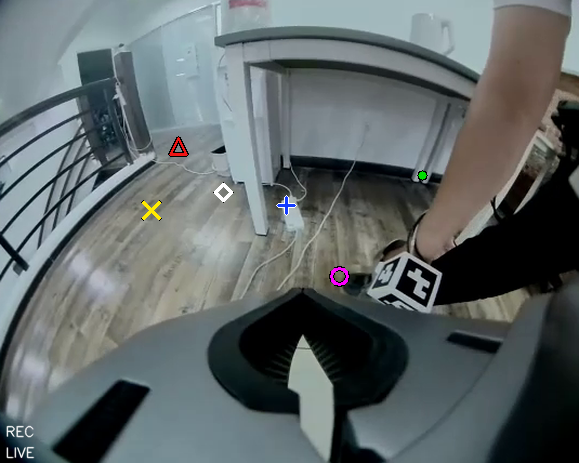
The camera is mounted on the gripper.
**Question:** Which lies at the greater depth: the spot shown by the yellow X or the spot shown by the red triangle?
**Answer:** The spot shown by the red triangle

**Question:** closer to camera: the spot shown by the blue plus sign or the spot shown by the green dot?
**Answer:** The spot shown by the blue plus sign

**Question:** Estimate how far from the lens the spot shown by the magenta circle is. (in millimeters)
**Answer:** 625 mm

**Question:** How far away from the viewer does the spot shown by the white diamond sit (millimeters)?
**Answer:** 1017 mm

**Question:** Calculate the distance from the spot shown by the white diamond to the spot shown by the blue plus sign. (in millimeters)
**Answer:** 458 mm

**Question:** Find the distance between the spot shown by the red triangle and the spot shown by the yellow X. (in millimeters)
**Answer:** 1435 mm

